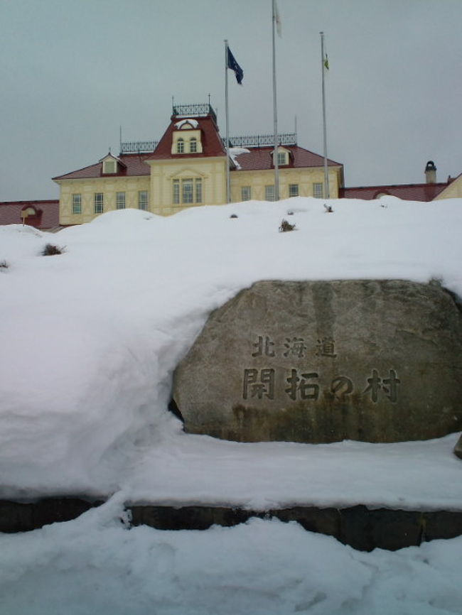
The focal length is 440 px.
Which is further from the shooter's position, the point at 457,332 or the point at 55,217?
the point at 55,217

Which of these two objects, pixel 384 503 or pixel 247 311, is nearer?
pixel 384 503

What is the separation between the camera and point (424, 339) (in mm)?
4137

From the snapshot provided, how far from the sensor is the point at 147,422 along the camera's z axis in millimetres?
3928

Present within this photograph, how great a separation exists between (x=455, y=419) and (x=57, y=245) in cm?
577

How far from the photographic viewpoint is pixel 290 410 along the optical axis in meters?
4.12

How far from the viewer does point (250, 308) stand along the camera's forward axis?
175 inches

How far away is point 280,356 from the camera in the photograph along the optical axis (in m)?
4.27

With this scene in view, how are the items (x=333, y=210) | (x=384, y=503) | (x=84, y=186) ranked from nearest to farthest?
1. (x=384, y=503)
2. (x=333, y=210)
3. (x=84, y=186)

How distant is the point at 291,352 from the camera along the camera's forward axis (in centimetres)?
427

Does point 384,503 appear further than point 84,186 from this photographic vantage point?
No

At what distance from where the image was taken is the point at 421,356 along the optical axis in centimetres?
411

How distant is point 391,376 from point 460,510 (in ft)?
4.97

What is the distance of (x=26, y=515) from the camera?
2.86m

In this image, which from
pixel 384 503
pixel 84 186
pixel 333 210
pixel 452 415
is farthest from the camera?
pixel 84 186

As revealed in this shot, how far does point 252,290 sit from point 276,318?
1.25 ft

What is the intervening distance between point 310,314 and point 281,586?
253 centimetres

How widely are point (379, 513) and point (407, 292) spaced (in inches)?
88.0

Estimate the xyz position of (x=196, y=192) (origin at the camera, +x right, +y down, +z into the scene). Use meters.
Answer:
(-2.12, -7.05, 26.89)

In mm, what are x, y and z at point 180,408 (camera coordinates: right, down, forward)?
(-489, 975, 4215)

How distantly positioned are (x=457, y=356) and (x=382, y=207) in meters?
4.94

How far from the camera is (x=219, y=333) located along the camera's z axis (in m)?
4.38

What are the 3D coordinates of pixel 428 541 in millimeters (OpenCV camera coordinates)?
(1233, 1464, 2738)
